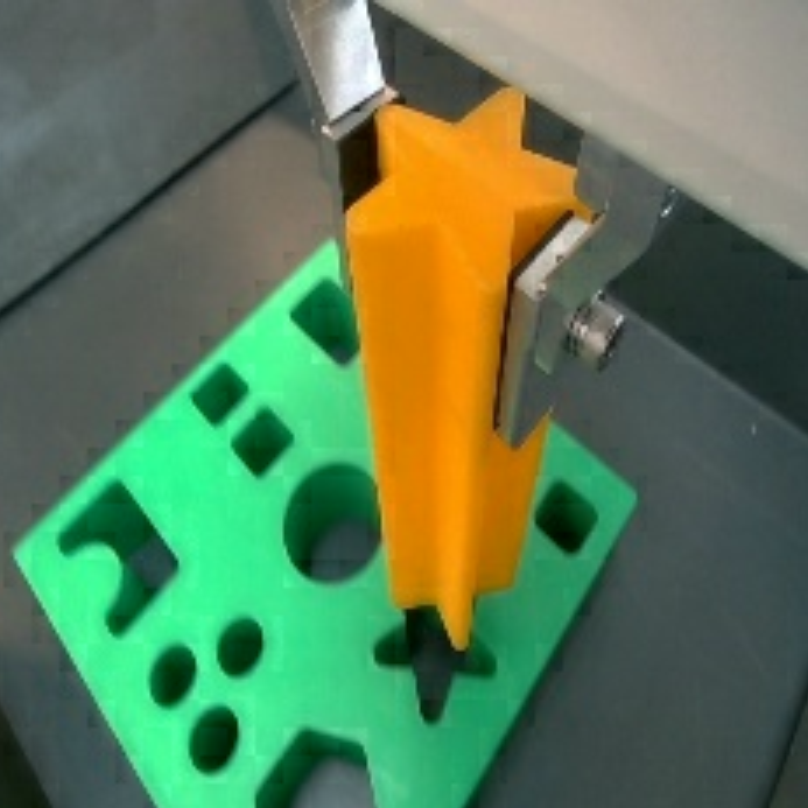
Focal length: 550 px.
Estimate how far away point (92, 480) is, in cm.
28.8
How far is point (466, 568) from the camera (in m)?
0.185
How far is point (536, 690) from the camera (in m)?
0.285
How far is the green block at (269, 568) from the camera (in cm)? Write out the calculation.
Real size ≈ 22.7 cm
Edges: (119, 448), (496, 750)
Size in pixels = sqrt((496 - 119)^2 + (750 - 448)^2) = 483 px
Distance from the camera = focal length * real size / size in pixels = 550 * 22.7 / 483 = 25.8 cm
